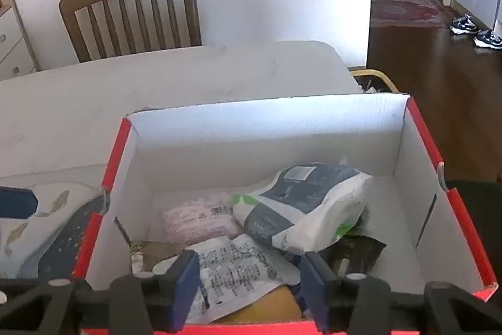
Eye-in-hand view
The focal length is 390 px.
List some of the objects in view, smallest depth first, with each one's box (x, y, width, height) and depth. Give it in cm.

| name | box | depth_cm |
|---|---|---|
| white printed packet | [153, 235, 147, 89] | 28.1 |
| white and blue package | [233, 163, 138, 91] | 31.5 |
| sneaker | [450, 15, 30, 20] | 216.7 |

